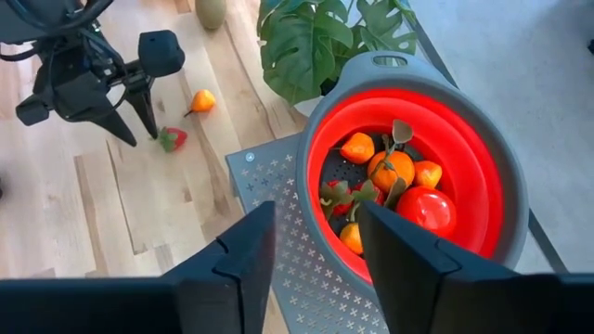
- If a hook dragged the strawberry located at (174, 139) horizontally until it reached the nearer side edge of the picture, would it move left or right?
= left
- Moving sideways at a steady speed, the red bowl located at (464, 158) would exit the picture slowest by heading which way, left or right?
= left
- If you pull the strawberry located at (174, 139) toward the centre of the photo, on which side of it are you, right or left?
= right
